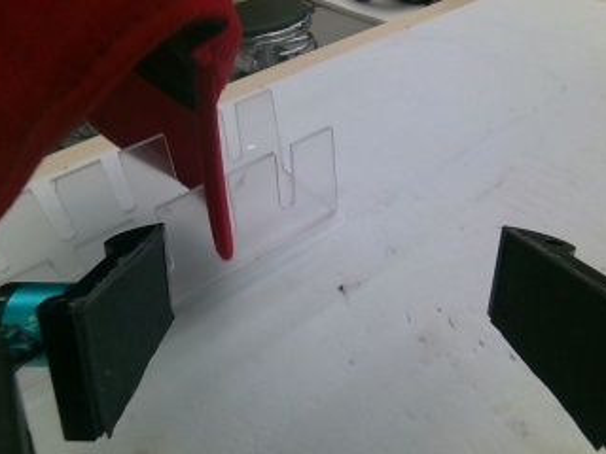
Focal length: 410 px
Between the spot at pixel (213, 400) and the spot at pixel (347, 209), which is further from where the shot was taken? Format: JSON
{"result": "spot at pixel (347, 209)"}
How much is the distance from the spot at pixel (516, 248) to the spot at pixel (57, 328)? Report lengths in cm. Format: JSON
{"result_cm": 9.2}
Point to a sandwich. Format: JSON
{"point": null}
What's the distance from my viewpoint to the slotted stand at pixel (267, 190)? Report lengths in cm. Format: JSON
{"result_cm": 23.4}
